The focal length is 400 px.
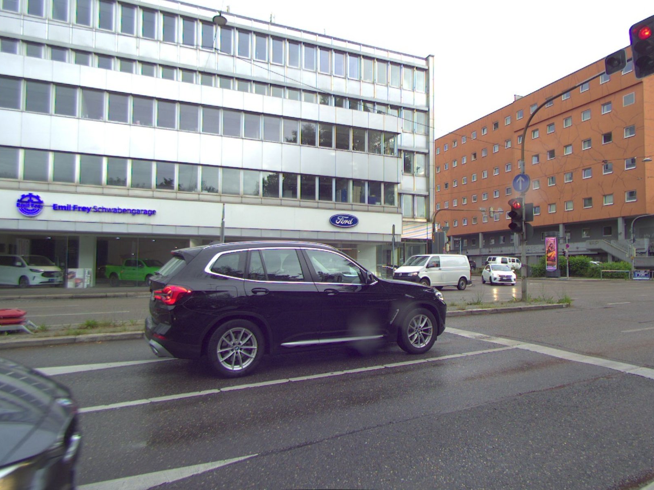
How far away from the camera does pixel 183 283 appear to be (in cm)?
476

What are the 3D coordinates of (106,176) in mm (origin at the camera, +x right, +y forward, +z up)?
(-14907, 27443, 4471)

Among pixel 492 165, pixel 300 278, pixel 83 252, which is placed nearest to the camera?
pixel 300 278

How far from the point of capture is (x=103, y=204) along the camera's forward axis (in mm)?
22122

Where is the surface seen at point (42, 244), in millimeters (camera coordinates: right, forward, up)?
(-23584, 33738, 28)

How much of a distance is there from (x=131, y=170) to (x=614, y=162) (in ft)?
184

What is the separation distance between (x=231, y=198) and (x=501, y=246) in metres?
57.0

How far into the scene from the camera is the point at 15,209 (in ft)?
68.0

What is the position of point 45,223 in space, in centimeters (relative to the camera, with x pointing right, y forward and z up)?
(-1462, 2119, 105)

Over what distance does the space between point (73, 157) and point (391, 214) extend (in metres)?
19.6

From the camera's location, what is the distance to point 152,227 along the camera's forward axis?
23.0m

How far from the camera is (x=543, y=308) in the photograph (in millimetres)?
11201

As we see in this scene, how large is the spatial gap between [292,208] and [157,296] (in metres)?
21.5

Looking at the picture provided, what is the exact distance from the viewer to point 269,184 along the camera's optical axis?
107ft

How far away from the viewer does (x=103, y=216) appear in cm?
2211

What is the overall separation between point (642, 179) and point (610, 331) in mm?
53332

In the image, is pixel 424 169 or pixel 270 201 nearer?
pixel 270 201

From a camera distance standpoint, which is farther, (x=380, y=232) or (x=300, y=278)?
(x=380, y=232)

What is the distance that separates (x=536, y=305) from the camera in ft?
39.9

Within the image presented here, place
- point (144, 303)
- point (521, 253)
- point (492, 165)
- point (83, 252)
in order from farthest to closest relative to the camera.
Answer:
point (492, 165) → point (521, 253) → point (83, 252) → point (144, 303)

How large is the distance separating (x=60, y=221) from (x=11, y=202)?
2.29 meters

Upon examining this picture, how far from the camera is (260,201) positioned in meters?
25.3

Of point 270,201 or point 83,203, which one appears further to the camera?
point 270,201
